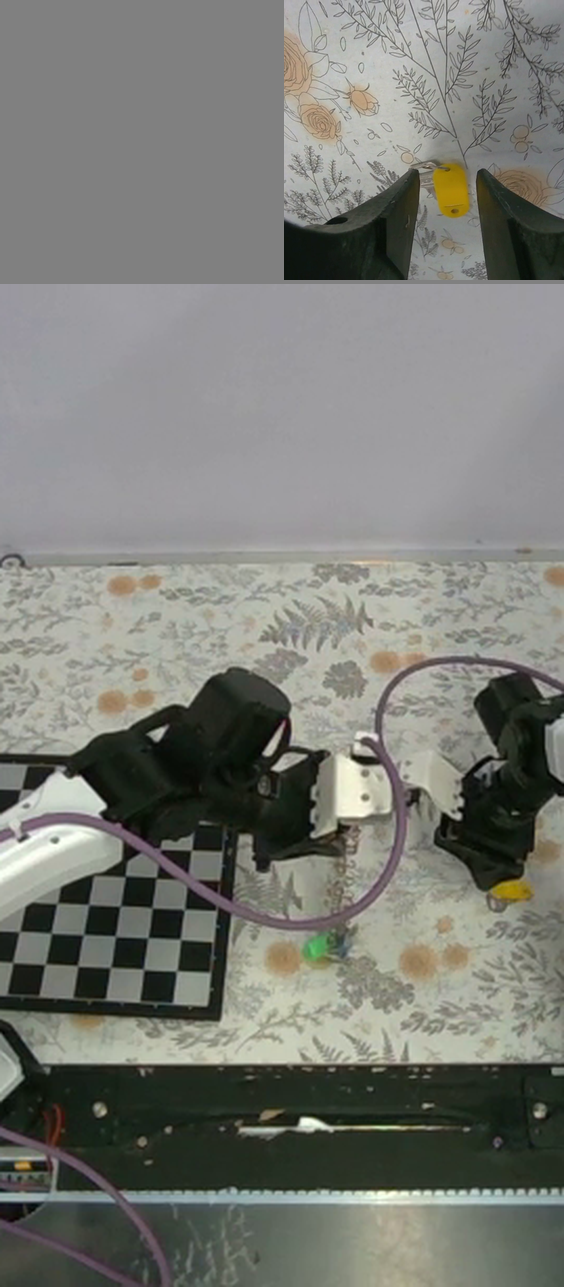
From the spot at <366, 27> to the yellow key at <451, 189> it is 109 mm.
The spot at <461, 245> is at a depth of 209 mm.
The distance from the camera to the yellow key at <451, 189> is 167 mm.
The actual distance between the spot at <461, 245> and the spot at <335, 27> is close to 182 mm.
